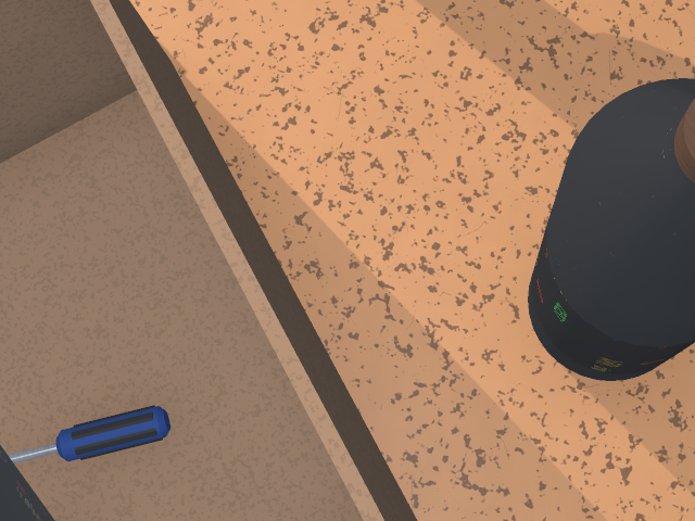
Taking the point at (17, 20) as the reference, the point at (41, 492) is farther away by 9cm.
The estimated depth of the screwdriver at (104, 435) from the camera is 63cm.
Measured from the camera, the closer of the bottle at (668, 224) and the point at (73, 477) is the bottle at (668, 224).
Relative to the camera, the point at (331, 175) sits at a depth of 67cm.
